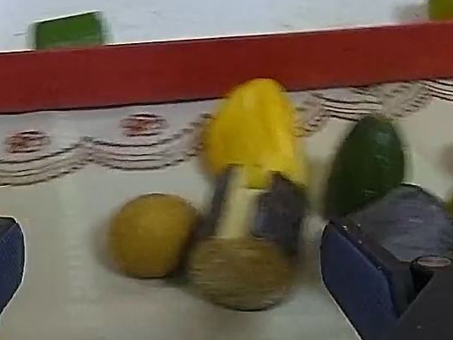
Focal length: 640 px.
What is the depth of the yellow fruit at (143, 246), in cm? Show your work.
True size ≈ 2.9 cm
Edge pixels: (133, 276), (162, 194)
Size in the image = √((162 − 133)² + (276 − 194)²) = 87 px
Distance from the camera = focal length × true size ÷ size in the image = 640 × 2.9 ÷ 87 = 21.3 cm
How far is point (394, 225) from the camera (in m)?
0.175
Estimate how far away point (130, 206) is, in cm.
20.8
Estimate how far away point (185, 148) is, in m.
0.265
